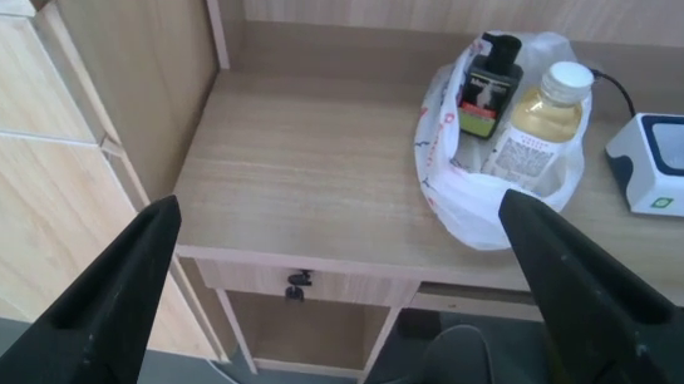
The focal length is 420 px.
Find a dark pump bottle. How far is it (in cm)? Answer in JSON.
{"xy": [493, 72], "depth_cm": 50.9}
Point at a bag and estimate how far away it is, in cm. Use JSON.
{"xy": [463, 192], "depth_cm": 43.0}
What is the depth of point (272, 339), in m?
1.03
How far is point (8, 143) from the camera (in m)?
0.45
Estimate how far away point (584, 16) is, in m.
0.69
